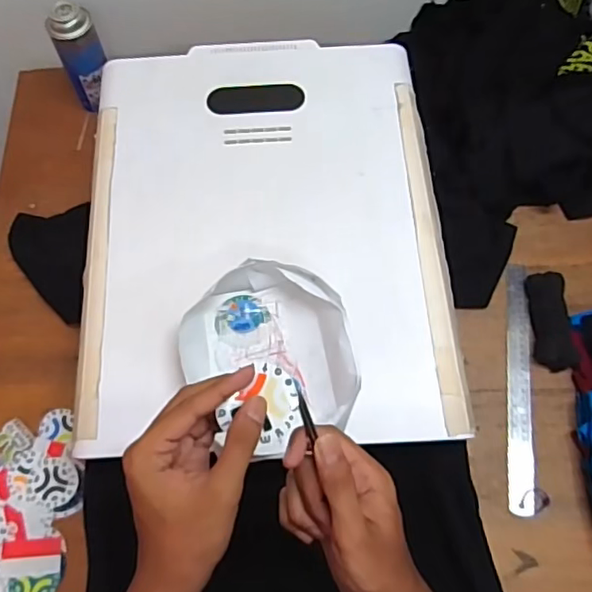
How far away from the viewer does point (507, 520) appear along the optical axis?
708 mm

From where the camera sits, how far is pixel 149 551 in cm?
36.4

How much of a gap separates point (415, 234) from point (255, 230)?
0.589ft

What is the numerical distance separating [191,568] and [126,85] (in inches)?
22.95

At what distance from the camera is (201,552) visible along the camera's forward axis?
0.362m

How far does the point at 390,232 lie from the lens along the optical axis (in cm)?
64.5

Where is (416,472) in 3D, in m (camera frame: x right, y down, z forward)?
(0.130, 0.190, 0.643)

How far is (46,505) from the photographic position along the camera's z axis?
68.7 centimetres

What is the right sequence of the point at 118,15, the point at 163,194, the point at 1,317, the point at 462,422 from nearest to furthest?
1. the point at 462,422
2. the point at 163,194
3. the point at 1,317
4. the point at 118,15

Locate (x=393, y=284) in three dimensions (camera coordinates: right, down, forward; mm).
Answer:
(105, -14, 626)

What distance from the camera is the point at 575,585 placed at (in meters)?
0.693

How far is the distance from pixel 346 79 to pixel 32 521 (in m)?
0.661

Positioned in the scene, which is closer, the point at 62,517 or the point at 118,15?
the point at 62,517

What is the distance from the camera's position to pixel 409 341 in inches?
23.92

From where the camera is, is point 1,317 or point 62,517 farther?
point 1,317

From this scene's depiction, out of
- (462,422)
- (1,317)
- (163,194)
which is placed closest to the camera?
(462,422)

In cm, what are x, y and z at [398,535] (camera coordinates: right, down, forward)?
(6.8, 16.0, 40.0)

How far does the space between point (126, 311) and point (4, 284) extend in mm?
283

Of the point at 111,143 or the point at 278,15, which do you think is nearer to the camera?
the point at 111,143

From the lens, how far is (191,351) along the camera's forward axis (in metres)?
0.594

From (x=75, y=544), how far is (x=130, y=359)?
0.251 metres

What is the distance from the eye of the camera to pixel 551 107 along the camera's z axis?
30.35 inches

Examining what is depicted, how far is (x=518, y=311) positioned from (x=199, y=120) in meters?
0.495
